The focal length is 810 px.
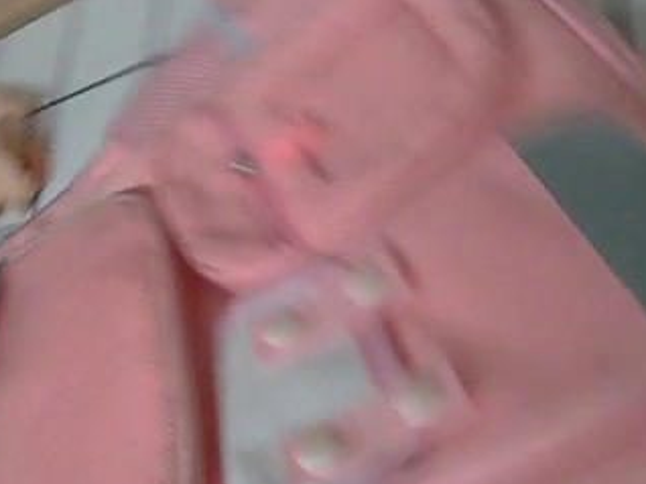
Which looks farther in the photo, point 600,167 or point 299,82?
point 299,82

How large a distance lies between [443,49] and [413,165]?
0.052 metres

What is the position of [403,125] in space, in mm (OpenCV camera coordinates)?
(32, -47, 327)

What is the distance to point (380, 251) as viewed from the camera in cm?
30.4

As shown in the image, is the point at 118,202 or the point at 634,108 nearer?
the point at 634,108

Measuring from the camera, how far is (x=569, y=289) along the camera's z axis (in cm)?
25.3

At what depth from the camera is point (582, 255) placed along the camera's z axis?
0.258m

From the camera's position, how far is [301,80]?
1.212 ft

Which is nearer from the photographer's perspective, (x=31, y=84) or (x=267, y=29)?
(x=267, y=29)

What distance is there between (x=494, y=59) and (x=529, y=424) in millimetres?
152

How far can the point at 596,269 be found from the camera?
0.828 ft

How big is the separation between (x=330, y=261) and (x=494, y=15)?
12.1 cm

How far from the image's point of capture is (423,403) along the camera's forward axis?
0.809 feet

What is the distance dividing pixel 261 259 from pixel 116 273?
0.072m

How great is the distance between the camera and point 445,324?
0.266 metres

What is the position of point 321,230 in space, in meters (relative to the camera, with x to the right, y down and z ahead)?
(-0.001, -0.004, 0.328)

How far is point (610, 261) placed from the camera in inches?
9.90

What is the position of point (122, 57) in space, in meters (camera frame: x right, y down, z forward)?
(-0.141, -0.129, 0.565)

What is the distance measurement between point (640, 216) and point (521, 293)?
0.044 metres

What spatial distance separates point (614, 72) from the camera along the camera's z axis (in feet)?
1.003

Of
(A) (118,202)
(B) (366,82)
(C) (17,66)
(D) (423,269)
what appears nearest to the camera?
(D) (423,269)

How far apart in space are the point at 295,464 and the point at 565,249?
11.1 cm

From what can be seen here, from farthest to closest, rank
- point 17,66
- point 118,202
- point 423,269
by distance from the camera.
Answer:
point 17,66 → point 118,202 → point 423,269
